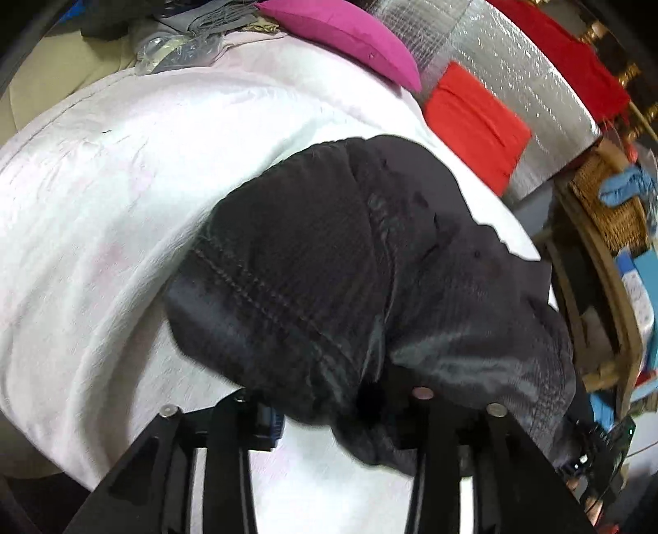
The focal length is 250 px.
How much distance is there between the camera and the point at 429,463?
0.159 feet

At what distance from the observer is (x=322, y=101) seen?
0.38 m

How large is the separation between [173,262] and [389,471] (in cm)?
20.5

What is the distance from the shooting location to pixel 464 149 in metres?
0.58

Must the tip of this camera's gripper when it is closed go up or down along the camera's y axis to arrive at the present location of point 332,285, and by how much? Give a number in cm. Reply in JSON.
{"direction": "up", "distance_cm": 3.3}

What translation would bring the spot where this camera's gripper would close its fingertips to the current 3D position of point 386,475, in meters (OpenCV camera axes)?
(0.043, 0.104, 0.008)

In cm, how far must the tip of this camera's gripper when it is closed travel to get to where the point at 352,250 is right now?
5.4

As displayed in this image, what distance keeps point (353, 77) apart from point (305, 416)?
1.768 ft

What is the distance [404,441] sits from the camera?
6.7 cm

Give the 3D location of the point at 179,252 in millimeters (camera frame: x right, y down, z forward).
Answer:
(-94, -19, 140)

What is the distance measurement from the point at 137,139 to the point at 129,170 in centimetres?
5.1

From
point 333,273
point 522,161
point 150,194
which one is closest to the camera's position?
point 333,273

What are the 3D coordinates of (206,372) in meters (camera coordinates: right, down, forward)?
(-0.067, 0.051, 0.123)

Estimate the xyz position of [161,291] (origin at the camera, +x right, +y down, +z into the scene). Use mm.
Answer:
(-100, 6, 129)

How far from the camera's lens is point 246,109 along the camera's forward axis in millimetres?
251

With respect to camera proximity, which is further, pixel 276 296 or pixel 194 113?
pixel 194 113

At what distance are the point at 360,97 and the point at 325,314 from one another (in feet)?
1.53

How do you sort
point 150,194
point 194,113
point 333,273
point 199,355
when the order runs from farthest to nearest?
1. point 194,113
2. point 150,194
3. point 333,273
4. point 199,355

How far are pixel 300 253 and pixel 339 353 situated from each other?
0.05m

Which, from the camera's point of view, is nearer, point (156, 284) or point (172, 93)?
point (156, 284)

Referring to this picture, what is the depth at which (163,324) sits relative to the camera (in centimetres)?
12.2

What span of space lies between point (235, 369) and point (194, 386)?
0.04m

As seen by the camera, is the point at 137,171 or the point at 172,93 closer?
the point at 137,171

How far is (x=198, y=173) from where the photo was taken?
0.579 feet

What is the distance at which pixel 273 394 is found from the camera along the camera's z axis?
9.3 cm

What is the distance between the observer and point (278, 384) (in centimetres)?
9.5

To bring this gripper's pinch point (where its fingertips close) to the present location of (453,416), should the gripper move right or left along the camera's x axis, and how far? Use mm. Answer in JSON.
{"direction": "right", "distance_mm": 41}
